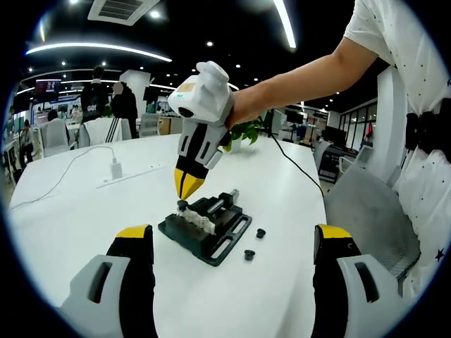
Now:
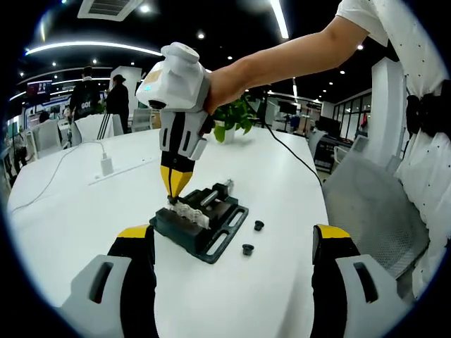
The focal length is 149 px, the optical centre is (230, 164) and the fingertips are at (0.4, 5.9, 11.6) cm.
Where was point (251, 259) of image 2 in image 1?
[252, 264]
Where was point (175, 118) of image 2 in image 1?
[197, 128]
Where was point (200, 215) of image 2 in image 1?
[207, 222]
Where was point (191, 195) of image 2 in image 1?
[198, 203]
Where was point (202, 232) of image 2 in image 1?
[208, 237]
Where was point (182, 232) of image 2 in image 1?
[189, 236]
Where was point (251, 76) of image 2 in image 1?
[270, 98]
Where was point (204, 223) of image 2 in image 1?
[210, 229]
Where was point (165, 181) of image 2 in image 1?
[177, 185]
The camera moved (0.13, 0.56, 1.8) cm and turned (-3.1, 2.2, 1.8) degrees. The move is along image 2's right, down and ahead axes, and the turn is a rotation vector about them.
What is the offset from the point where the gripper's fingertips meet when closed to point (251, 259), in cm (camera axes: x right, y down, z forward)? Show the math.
Match in image 1: (252, 264)
Lens distortion: too large to triangulate
Estimated depth ~ 18.8 cm
Right of the camera ~ 3.1 cm
Down from the camera ~ 14.2 cm
From the fingertips = (right, down, depth) - fingertips = (3.1, 14.2, 18.8) - (0.4, 5.9, 11.6) = (2.7, 8.3, 7.2) cm
If I closed now, would that point be between the fingertips? no
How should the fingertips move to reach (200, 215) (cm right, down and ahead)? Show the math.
Match in image 1: (207, 222)
Lens distortion: small
Corrected for the turn = (207, 222) rotated by (3.1, -2.2, -1.8) degrees = (203, 214)
Disparity in x = 203 - 200 = 3 px, too small to triangulate
Estimated depth ~ 20.7 cm
Right of the camera ~ -4.4 cm
Down from the camera ~ 7.5 cm
From the fingertips = (right, down, depth) - fingertips = (-4.4, 7.5, 20.7) - (0.4, 5.9, 11.6) = (-4.8, 1.6, 9.1) cm
If I closed now, would that point be between the fingertips? no
